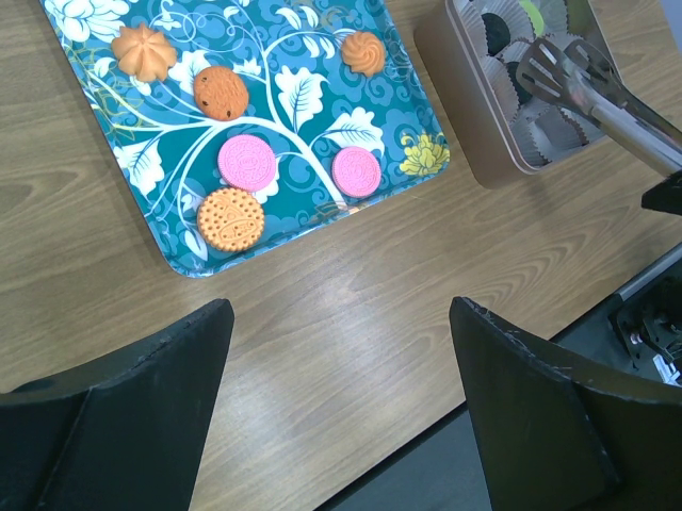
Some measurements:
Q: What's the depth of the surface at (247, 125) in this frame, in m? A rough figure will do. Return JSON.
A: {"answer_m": 0.33}
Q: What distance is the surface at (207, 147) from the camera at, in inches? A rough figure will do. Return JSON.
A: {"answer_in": 12}
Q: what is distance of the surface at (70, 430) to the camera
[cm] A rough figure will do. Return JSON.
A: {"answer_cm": 6}
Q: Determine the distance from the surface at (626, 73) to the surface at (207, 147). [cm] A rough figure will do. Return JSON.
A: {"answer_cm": 54}
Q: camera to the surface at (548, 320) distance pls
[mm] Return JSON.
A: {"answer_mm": 430}
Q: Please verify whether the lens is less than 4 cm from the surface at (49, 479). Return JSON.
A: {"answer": false}
